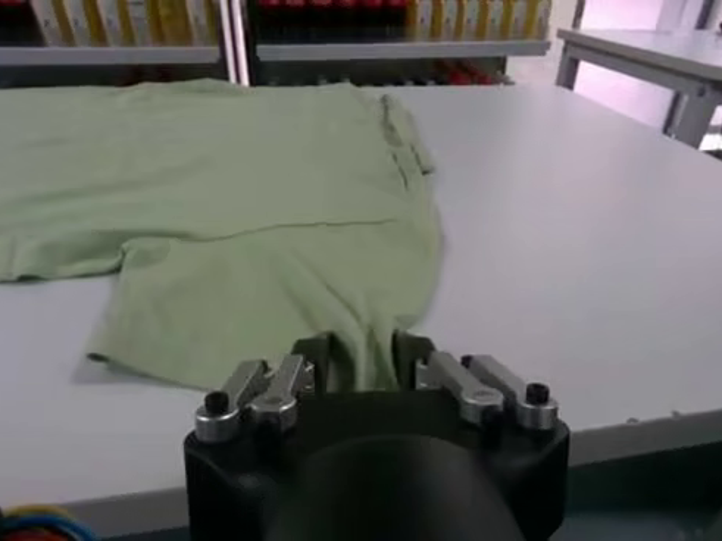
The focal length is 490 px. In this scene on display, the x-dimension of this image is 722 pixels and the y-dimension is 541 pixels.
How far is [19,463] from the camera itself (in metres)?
0.212

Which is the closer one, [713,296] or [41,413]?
[41,413]

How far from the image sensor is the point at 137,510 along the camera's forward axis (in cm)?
20.8

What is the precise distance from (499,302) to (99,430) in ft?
0.757

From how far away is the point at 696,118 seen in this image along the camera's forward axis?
93.7 centimetres

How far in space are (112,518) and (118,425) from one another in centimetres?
4.0

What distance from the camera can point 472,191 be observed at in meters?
0.440

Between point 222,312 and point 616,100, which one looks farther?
point 616,100

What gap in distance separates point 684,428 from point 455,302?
0.460 feet

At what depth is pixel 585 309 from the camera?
0.999ft

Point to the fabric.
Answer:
(272, 250)

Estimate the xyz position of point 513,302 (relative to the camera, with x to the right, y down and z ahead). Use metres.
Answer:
(0.098, 0.020, 0.309)

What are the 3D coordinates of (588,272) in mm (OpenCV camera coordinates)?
(161, 2, 338)

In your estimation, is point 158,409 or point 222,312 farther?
point 222,312

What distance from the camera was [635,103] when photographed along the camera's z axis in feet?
7.588

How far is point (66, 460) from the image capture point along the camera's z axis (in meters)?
0.213

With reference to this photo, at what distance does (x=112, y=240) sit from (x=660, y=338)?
362 mm

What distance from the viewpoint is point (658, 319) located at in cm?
29.6
